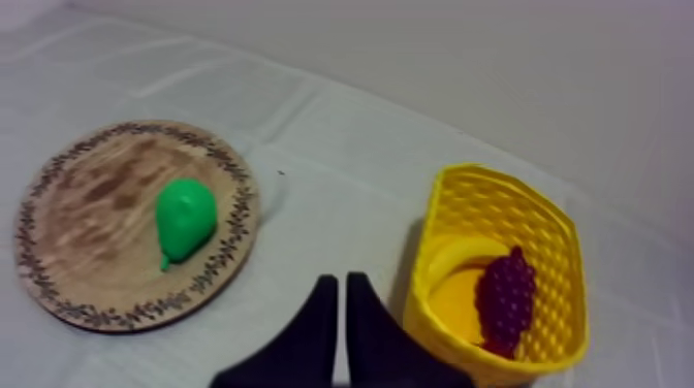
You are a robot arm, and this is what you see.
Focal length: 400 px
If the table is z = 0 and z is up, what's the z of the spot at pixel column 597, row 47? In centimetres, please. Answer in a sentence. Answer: Relative to the table, the height of the spot at pixel column 597, row 47 is 22.5 cm.
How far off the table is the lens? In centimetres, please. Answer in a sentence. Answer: The lens's height over the table is 35.5 cm.
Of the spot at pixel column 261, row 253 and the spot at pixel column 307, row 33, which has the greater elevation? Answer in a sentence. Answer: Of the spot at pixel column 261, row 253 and the spot at pixel column 307, row 33, the spot at pixel column 307, row 33 is higher.
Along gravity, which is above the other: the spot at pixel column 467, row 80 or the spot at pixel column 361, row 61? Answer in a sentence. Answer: Of the spot at pixel column 467, row 80 and the spot at pixel column 361, row 61, the spot at pixel column 467, row 80 is higher.
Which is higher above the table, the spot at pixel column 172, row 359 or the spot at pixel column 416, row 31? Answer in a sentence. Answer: The one that's higher is the spot at pixel column 416, row 31.
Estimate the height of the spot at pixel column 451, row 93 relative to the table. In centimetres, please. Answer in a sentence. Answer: Measured up from the table, the spot at pixel column 451, row 93 is at 5.1 cm.
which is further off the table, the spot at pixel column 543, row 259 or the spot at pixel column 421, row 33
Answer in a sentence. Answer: The one that's higher is the spot at pixel column 421, row 33.
